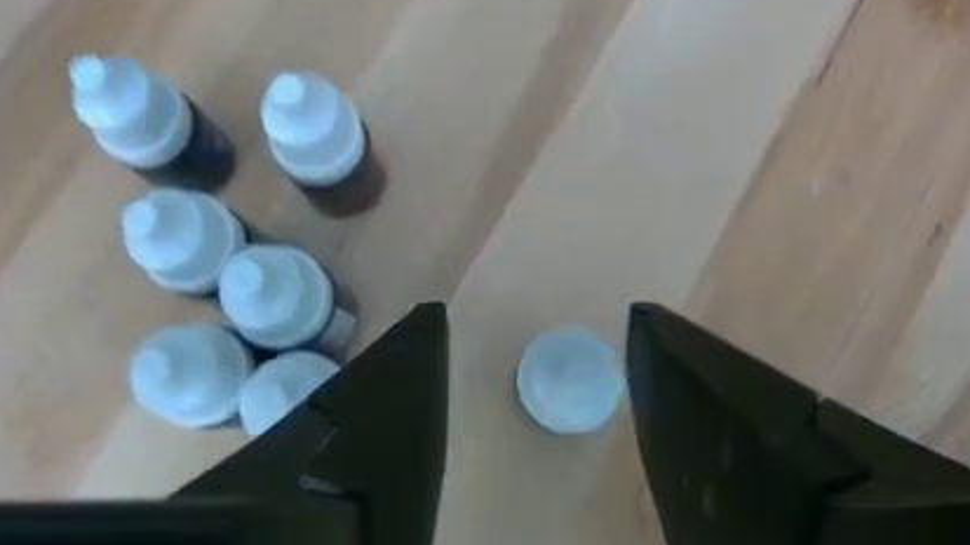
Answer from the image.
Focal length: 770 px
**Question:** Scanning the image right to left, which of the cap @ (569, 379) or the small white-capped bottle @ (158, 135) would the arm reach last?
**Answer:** The small white-capped bottle

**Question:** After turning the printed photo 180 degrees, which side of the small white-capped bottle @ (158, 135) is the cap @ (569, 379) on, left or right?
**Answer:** Left

